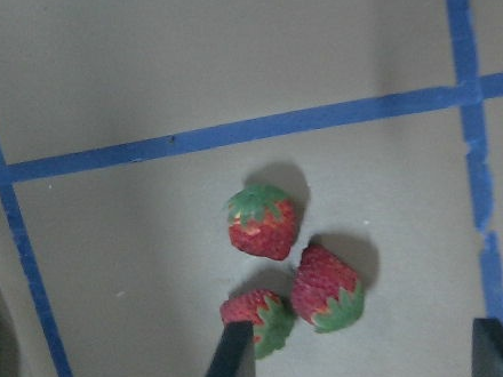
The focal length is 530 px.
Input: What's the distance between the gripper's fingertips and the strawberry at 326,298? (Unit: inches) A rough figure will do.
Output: It measures 3 inches.
